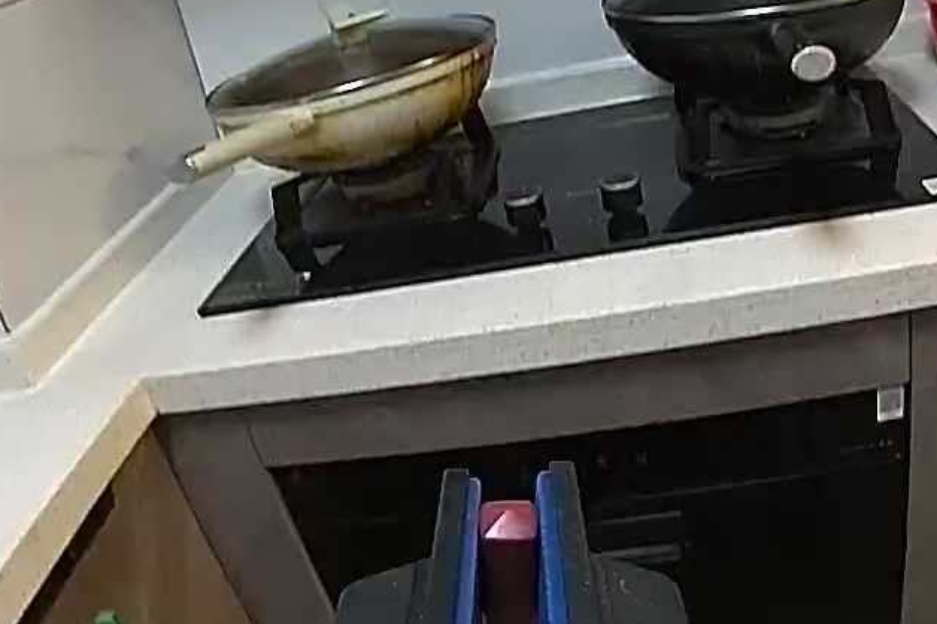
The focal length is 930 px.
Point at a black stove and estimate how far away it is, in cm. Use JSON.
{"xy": [551, 208], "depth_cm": 93.3}
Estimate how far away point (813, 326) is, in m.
0.727
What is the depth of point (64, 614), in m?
0.643
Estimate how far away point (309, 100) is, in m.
0.846
